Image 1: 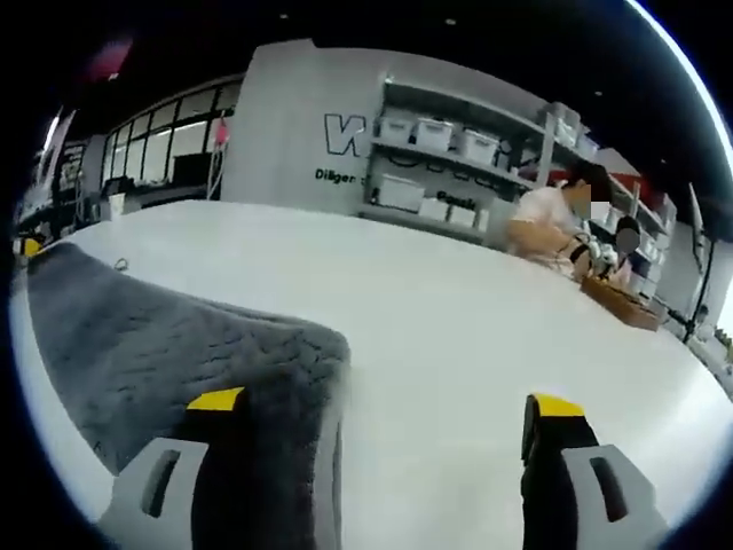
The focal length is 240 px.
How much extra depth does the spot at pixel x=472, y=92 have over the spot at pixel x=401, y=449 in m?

1.77

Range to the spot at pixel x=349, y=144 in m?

2.24

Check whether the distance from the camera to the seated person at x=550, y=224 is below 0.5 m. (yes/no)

No.

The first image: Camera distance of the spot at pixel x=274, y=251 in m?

0.36

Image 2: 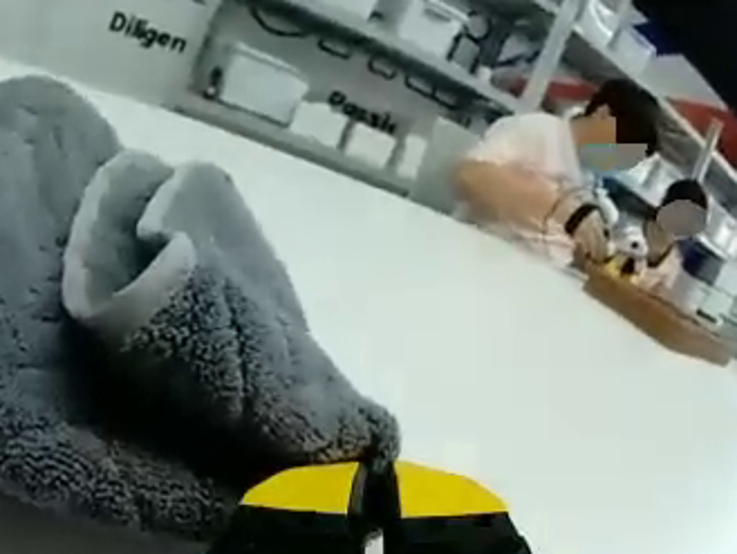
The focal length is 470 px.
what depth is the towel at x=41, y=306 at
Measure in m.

0.10

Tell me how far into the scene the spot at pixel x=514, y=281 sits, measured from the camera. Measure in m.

0.65

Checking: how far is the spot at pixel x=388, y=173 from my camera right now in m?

2.25

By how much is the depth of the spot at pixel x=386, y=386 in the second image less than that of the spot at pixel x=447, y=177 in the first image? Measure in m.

2.09

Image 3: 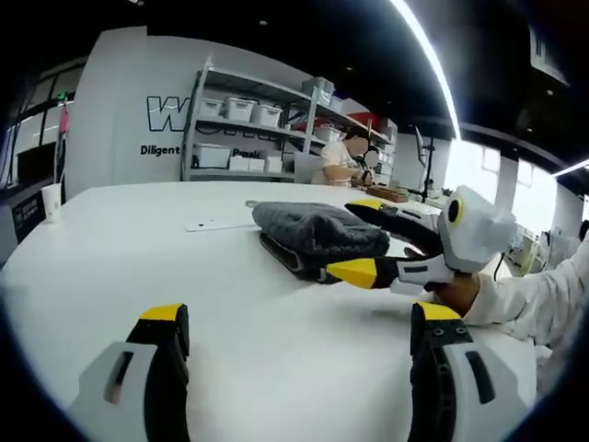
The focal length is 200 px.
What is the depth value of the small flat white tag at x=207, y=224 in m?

0.35

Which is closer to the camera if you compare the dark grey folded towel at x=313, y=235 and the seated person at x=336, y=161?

dark grey folded towel

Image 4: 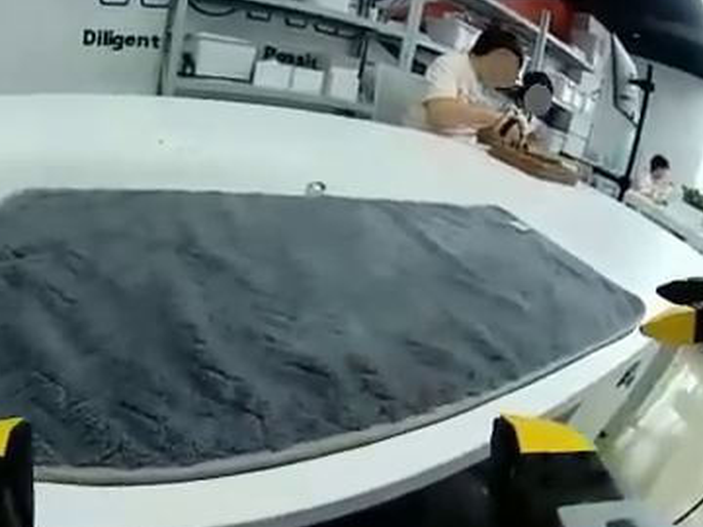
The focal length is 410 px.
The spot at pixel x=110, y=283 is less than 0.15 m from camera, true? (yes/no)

No.

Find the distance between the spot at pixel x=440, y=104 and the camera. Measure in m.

1.61

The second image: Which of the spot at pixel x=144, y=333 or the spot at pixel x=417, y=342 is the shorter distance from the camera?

spot at pixel x=144, y=333

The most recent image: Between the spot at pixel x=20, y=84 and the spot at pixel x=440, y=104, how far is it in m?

2.54

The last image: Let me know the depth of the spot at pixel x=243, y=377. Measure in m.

0.21

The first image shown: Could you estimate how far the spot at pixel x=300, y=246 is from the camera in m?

0.41

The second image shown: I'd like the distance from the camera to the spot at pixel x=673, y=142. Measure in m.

2.99

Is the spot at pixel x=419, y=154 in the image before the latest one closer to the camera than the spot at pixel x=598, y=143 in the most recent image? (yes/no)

Yes.

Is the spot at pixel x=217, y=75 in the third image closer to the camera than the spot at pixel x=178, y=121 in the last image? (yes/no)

No.

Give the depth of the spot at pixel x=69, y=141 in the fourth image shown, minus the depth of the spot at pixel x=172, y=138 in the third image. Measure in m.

-1.41

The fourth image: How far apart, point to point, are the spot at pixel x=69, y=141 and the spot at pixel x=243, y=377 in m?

0.53

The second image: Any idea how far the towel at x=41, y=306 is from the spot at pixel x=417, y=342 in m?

0.23

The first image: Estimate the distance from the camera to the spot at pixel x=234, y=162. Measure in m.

2.18

